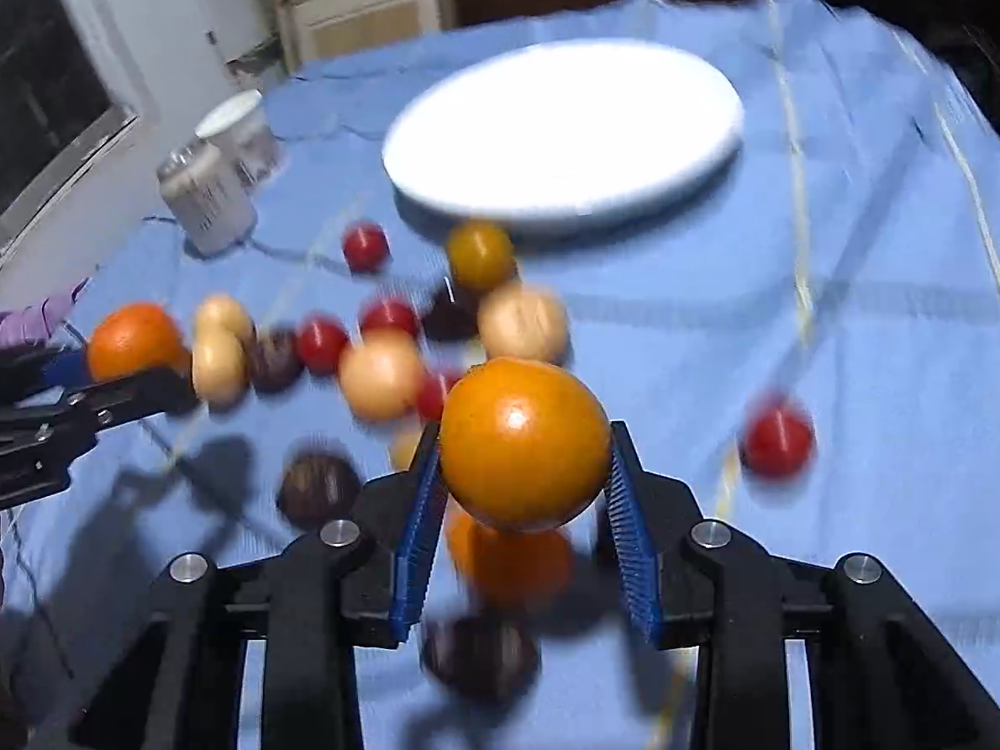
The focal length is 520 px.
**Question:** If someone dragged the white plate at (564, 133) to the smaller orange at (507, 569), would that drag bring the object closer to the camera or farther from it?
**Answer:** closer

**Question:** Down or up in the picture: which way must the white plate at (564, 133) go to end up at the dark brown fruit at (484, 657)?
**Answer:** down

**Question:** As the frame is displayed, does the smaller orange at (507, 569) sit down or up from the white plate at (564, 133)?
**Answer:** down

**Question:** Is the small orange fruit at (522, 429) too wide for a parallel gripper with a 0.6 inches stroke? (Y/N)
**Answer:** Y

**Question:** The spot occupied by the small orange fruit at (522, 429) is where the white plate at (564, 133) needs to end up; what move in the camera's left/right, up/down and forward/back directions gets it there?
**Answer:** left: 1 inch, then down: 6 inches, then back: 11 inches

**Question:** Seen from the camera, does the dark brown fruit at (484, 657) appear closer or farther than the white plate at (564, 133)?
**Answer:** closer

